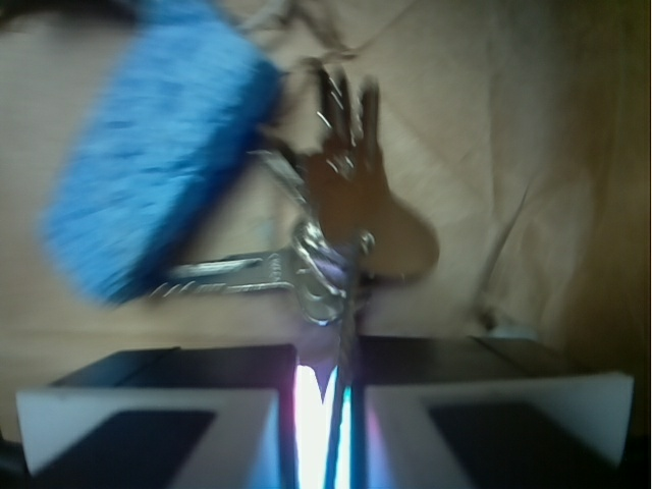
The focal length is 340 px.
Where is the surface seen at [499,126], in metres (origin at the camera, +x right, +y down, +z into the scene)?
(0.057, -0.036, 0.097)

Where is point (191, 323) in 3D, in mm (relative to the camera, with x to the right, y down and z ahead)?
(-34, 22, 97)

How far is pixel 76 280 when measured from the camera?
77mm

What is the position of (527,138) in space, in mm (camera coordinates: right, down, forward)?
(66, -34, 98)

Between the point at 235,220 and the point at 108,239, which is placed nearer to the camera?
the point at 108,239

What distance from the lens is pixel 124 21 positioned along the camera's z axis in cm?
9.0

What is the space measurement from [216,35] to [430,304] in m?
0.086

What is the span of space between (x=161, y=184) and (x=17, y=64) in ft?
0.231

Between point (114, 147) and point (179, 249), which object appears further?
point (179, 249)

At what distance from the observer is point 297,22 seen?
9.3 centimetres

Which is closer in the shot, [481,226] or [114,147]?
[114,147]

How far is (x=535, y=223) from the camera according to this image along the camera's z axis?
94 mm

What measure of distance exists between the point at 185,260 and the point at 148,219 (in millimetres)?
22

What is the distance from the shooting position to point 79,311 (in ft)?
0.312

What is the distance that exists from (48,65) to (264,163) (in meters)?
0.071

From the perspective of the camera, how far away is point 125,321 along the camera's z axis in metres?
0.096

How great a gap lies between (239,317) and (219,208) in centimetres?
3.2

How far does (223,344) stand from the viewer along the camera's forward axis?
0.098m

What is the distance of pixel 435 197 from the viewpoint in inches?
3.87

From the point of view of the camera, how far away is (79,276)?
0.077 metres

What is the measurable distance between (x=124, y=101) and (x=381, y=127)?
65 mm
